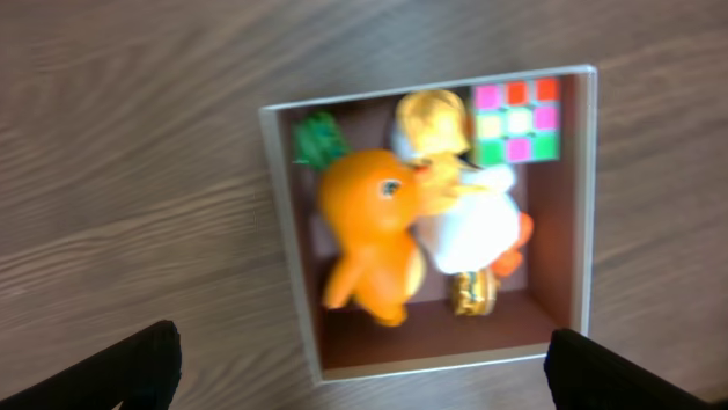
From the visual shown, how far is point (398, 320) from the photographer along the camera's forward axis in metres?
0.292

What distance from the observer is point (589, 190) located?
9.29 inches

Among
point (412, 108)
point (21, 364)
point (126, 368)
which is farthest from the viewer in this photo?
point (21, 364)

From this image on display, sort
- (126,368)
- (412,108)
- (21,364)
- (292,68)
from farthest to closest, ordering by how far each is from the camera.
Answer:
(21,364)
(292,68)
(412,108)
(126,368)

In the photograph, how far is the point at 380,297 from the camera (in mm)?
271

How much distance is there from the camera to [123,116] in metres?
0.301

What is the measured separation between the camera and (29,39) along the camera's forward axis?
0.938 ft

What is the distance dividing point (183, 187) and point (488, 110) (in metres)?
0.250

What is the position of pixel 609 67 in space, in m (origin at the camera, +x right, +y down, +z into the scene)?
(0.197, -0.110, 0.299)

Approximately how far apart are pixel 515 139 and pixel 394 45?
11.8cm

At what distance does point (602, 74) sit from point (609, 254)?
159 millimetres

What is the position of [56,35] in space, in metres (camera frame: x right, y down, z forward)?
(-0.234, -0.129, 0.285)

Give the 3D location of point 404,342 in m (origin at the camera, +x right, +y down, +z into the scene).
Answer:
(0.032, 0.107, 0.291)

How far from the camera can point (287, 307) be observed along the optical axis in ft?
1.142

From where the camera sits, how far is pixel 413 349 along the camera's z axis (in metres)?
0.282

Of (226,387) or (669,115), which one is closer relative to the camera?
(669,115)

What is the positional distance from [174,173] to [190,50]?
0.099 metres

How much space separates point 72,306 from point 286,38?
0.309m

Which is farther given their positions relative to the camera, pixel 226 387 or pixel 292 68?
pixel 226 387

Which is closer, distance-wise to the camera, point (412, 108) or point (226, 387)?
point (412, 108)

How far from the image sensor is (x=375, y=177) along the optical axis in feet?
0.737

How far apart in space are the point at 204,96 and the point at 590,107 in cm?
27.4

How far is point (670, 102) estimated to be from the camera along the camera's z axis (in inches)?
12.08
